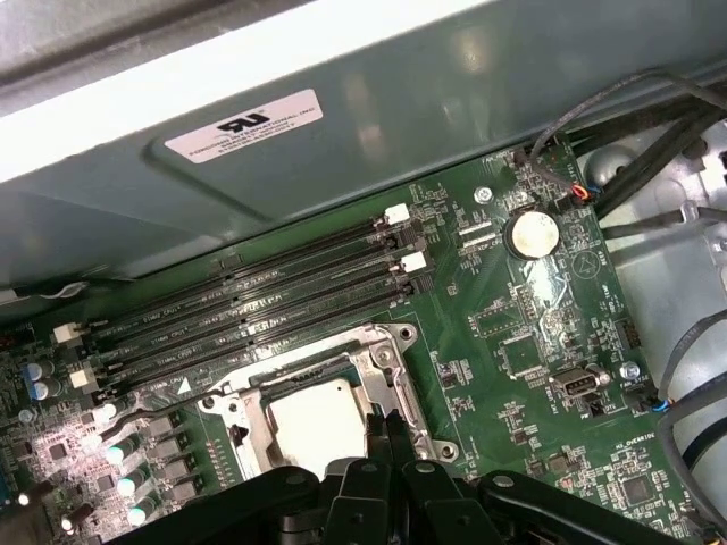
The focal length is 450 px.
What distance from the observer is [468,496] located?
0.10 metres

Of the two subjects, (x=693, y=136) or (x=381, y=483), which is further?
(x=693, y=136)

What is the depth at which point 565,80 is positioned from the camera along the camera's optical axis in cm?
13.5

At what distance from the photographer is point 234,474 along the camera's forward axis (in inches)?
8.05

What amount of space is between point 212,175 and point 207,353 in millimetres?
115

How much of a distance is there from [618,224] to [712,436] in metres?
0.10

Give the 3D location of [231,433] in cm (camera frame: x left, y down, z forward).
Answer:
(5.8, 6.8, 20.0)

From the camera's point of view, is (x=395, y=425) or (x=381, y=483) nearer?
(x=381, y=483)

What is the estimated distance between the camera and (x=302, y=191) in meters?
0.16

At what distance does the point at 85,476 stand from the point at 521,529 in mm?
199

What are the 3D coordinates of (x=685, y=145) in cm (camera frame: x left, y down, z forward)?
(-14.7, -6.1, 20.2)

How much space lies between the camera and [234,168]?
0.11 m

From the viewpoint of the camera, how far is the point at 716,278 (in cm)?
21.1

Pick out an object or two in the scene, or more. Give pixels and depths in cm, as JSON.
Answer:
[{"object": "socket", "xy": [392, 368], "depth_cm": 19.7}, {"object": "cpu", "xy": [317, 427], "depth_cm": 19.5}]

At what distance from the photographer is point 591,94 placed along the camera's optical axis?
0.16m

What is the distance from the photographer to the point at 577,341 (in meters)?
0.20

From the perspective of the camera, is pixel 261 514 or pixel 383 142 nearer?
pixel 261 514

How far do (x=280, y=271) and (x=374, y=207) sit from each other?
51 mm
